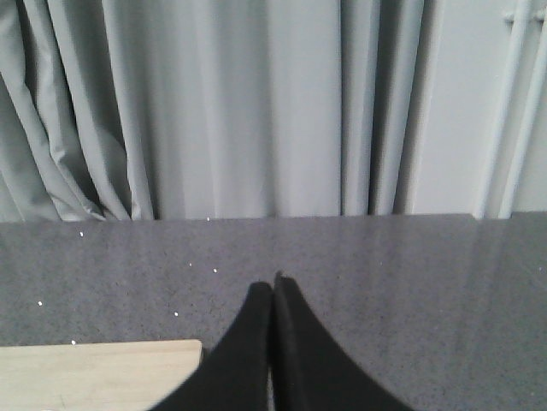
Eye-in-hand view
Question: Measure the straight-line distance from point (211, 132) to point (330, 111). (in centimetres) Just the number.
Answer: 20.1

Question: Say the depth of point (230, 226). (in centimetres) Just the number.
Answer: 74.7

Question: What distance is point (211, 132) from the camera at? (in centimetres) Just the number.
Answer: 70.1

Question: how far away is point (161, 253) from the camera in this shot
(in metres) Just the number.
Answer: 0.671

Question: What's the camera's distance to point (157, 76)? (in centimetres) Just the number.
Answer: 69.4

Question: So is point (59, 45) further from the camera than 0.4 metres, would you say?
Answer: yes

